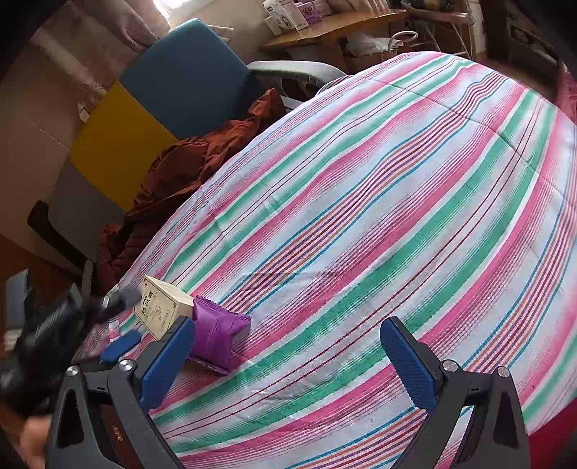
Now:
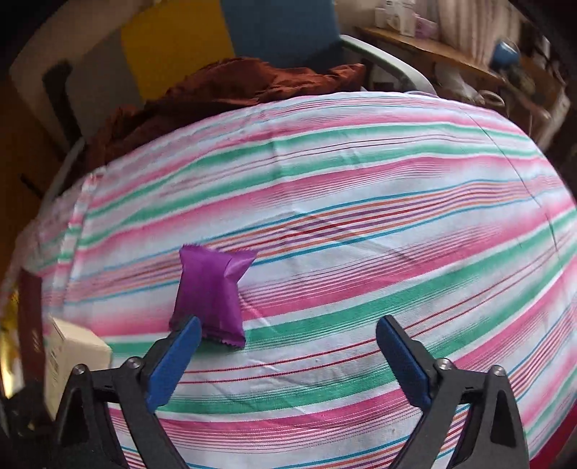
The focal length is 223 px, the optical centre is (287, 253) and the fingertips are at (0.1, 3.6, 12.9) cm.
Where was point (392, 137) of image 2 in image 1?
[302, 161]
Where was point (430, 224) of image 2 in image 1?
[350, 230]
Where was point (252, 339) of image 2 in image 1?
[247, 376]
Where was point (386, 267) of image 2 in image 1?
[319, 289]
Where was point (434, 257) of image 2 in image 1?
[359, 260]
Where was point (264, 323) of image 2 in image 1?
[250, 363]
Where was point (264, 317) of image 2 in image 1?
[249, 359]
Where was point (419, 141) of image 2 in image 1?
[326, 148]
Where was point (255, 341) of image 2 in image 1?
[249, 378]
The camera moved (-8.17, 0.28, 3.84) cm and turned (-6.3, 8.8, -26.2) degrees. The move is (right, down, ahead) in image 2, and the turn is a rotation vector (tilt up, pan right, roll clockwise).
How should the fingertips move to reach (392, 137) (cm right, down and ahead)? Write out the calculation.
Same point in image 1: (302, 161)
Lens distortion: too large to triangulate
Depth ≈ 20.0 cm
Right of the camera ≈ 11.5 cm
Down from the camera ≈ -12.6 cm
Offset = (right, down, depth) − fingertips = (11.5, -12.6, 20.0) − (0.1, 3.6, 12.9) = (11.4, -16.2, 7.1) cm
Between the fingers? no
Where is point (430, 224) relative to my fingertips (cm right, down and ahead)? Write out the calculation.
Same point in image 1: (350, 230)
Lens distortion: too large to triangulate
Depth ≈ 15.3 cm
Right of the camera ≈ 11.6 cm
Down from the camera ≈ -2.3 cm
Offset = (right, down, depth) − fingertips = (11.6, -2.3, 15.3) − (0.1, 3.6, 12.9) = (11.5, -5.9, 2.4) cm
Between the fingers? no
